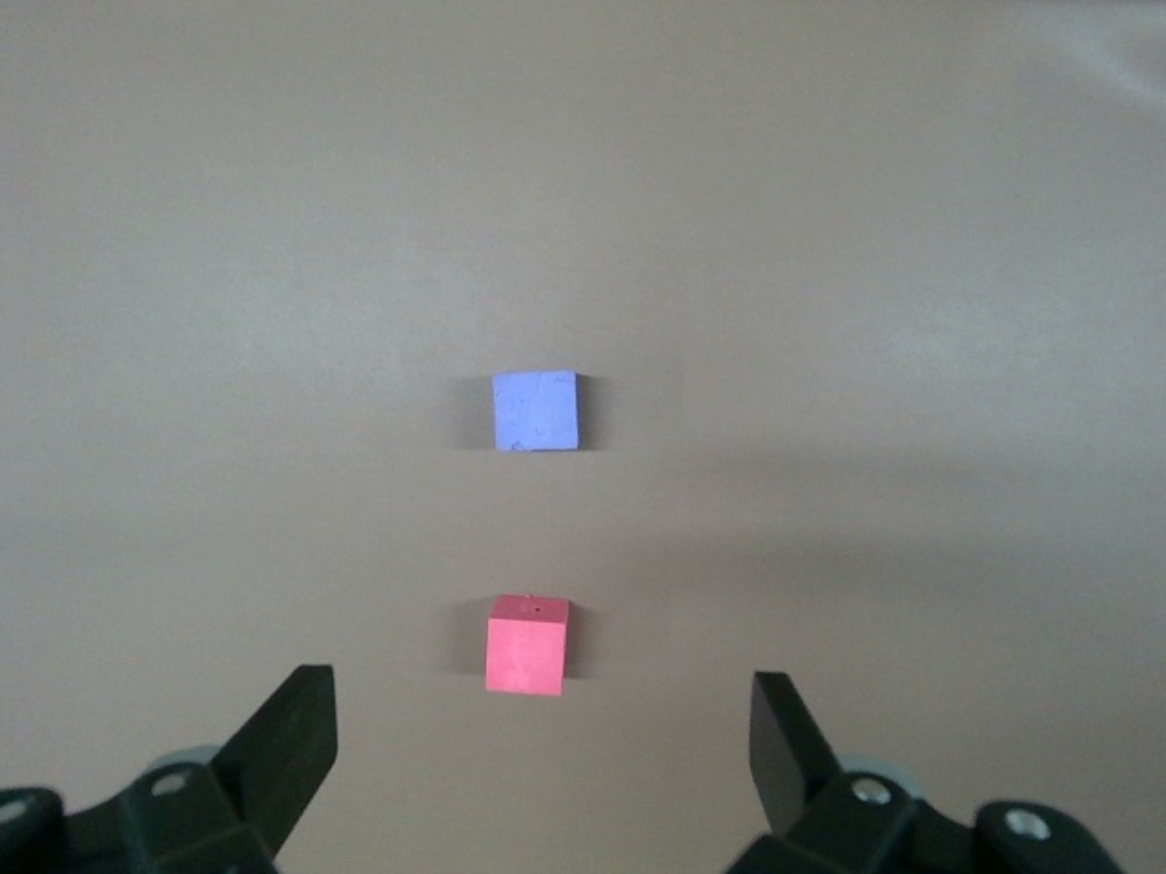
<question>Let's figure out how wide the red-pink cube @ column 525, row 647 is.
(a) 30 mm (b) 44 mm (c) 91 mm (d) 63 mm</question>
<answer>d</answer>
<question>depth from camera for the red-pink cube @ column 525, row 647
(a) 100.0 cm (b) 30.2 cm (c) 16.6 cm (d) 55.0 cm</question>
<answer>d</answer>
